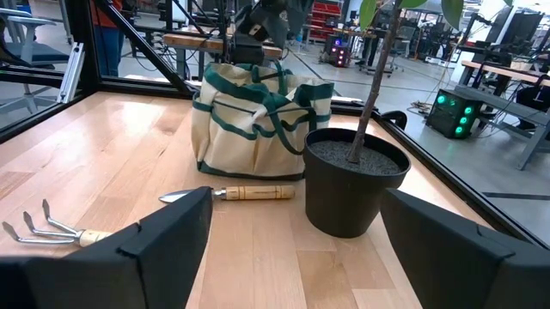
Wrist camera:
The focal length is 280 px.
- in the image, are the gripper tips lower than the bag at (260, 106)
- Yes.
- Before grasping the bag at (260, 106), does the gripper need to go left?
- Yes
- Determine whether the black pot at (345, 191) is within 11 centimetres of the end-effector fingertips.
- No
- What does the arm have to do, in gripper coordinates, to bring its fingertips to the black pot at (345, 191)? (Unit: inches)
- Move 2.4 inches right, 3.2 inches down and 6.2 inches forward.
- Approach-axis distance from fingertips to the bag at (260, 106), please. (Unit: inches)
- 9.3 inches from the fingertips.
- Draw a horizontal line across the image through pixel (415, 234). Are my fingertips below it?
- No.
